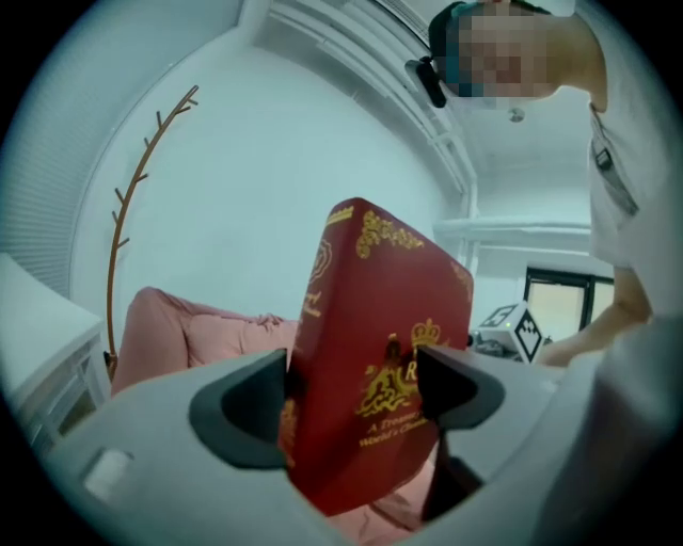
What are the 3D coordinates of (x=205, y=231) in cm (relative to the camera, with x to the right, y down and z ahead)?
(-80.5, -22.5, 74.2)

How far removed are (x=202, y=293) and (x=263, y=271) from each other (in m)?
0.396

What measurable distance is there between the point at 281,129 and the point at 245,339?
132.2 cm

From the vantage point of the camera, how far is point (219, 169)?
0.728m

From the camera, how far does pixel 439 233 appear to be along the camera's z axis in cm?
201.8

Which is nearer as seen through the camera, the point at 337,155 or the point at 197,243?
the point at 197,243

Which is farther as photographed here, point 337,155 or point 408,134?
point 408,134

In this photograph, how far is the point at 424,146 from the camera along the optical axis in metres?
1.795

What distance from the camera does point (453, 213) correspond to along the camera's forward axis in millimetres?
2179

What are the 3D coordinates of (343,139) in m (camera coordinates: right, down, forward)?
(-0.022, -1.129, 1.151)

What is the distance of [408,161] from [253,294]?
81.73 inches

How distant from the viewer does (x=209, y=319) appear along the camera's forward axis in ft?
0.987

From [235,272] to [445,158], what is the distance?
2.470m

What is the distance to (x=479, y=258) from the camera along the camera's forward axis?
5.987ft

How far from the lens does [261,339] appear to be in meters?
0.360

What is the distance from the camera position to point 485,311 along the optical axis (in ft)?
5.233

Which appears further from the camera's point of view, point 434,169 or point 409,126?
point 434,169

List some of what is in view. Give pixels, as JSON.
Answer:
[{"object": "red cover", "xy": [374, 352]}]
